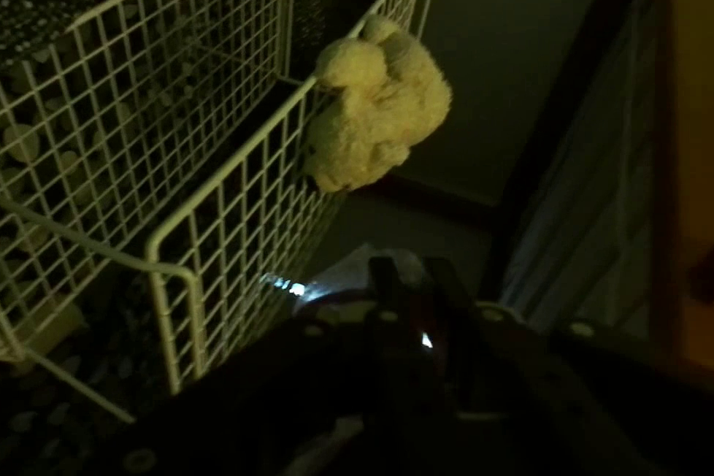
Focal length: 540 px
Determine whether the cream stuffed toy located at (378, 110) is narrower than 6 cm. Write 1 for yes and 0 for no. 0
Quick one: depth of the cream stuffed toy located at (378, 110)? 16.1 in.
